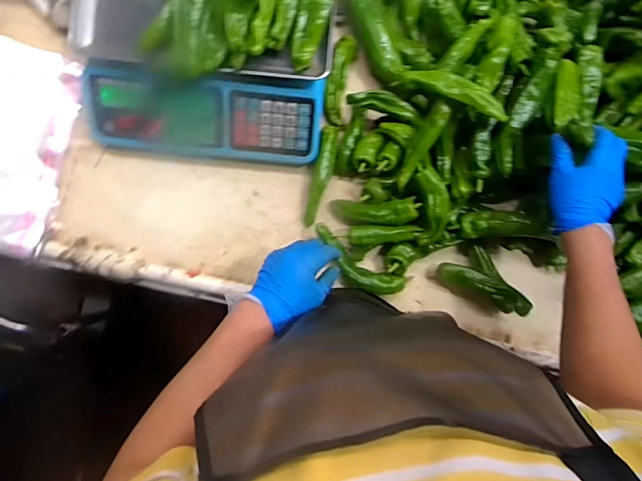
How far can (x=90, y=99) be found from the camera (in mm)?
606

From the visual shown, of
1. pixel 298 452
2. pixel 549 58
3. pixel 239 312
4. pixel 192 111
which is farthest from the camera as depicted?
pixel 192 111

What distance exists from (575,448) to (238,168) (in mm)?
553

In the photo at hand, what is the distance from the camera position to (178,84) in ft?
1.94

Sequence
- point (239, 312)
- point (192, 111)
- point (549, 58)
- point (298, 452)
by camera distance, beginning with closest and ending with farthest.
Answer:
point (298, 452) → point (239, 312) → point (549, 58) → point (192, 111)

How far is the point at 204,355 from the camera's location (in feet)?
1.53

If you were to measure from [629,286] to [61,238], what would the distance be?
864mm

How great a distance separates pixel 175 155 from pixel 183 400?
378 millimetres

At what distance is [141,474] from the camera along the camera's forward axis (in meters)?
0.35

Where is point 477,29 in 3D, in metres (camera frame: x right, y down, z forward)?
(0.215, -0.290, 0.583)

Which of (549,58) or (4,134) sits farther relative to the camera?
(4,134)

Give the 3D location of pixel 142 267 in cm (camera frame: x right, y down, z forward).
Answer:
(-26.8, 4.0, 63.7)

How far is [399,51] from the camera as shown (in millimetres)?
658

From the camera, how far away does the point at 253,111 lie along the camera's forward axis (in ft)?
1.97

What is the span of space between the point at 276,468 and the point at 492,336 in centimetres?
52.6

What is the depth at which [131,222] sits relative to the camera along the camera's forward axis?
0.66 metres

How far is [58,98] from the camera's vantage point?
659 mm

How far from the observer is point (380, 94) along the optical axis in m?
0.61

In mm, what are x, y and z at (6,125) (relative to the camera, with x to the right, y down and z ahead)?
(-480, -176, 645)

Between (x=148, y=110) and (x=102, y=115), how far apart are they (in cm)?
6.7

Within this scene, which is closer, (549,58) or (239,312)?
(239,312)

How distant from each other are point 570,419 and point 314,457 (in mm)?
182

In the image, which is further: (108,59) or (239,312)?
(108,59)
